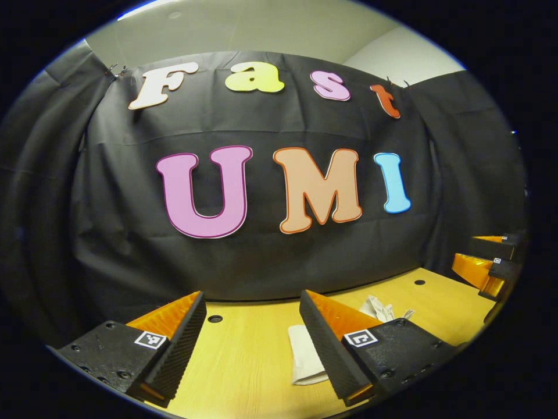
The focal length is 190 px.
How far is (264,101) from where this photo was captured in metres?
0.596

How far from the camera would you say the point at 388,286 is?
0.619 m

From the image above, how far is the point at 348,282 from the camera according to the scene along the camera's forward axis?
2.229 feet

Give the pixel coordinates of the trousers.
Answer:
(304, 360)

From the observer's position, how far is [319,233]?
0.645 meters

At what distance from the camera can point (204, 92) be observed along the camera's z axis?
0.549 meters

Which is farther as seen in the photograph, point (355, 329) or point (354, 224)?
point (354, 224)

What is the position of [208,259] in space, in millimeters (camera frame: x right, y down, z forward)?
(-234, 195, 577)

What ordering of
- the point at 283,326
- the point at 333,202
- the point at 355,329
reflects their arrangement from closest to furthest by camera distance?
1. the point at 355,329
2. the point at 283,326
3. the point at 333,202

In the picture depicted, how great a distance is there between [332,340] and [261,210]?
1.752 feet

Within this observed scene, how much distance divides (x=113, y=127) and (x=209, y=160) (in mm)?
504

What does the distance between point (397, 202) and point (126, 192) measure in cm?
108.7

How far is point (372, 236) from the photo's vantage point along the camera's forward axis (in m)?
0.685

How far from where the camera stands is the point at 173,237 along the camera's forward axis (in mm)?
536

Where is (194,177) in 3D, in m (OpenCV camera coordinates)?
(-0.268, -0.118, 0.543)

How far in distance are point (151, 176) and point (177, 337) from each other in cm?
62.2

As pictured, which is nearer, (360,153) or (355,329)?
(355,329)

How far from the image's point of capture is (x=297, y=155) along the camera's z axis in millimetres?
606
